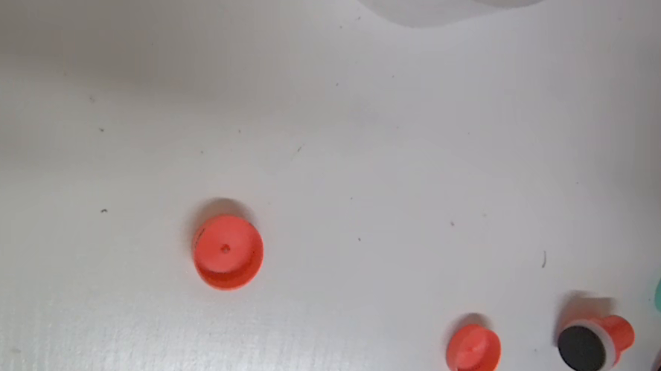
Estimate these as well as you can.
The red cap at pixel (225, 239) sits 7 inches from the camera.
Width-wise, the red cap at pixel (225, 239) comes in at 1 inch.
